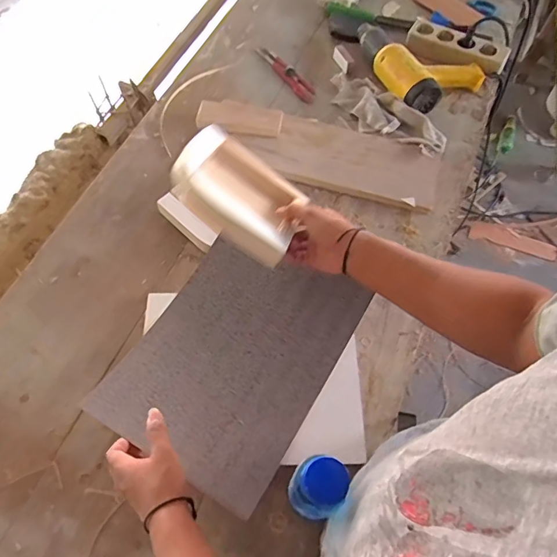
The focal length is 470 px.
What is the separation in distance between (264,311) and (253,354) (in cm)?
6.6

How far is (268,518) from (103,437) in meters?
0.243

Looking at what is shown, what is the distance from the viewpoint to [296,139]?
848mm

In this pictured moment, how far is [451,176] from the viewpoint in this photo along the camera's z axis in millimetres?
843

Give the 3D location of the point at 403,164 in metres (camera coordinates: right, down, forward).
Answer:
(0.221, -0.201, 0.821)

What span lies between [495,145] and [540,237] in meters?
0.422

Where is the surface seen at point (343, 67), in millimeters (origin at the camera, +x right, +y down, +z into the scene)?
(134, -436, 962)

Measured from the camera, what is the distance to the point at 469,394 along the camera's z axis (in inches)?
58.73

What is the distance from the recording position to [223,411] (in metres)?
0.609

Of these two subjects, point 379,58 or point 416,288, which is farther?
point 379,58

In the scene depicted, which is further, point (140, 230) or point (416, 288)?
point (140, 230)

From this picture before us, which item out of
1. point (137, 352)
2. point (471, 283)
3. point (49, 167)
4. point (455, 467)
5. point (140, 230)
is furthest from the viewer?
point (49, 167)

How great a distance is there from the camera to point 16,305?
69.1 centimetres

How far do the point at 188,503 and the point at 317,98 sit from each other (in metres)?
0.753

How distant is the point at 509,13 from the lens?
1.068m

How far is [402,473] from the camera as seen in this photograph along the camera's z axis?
1.147 feet

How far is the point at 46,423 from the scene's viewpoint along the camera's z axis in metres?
0.618

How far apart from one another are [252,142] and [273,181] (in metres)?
0.202

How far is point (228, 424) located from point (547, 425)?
0.424 meters

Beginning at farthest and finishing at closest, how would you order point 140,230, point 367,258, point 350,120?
1. point 350,120
2. point 140,230
3. point 367,258

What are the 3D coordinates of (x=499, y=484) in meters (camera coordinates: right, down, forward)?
(0.120, 0.112, 0.253)

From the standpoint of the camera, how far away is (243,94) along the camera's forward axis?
94.3 centimetres

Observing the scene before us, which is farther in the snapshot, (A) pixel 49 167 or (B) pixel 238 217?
(A) pixel 49 167
